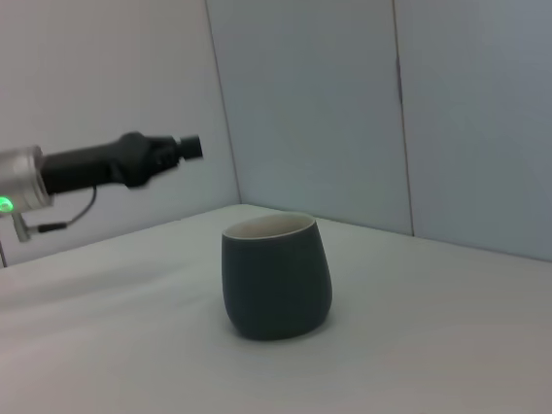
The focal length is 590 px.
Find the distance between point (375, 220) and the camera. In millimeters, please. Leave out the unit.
752
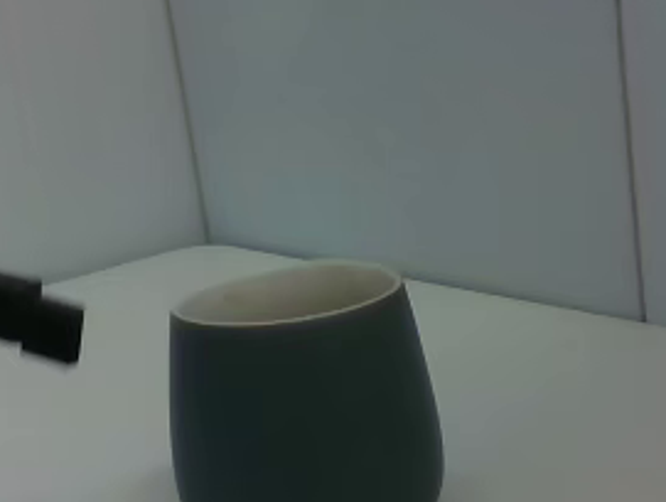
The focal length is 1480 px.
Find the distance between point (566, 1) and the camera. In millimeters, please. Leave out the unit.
706
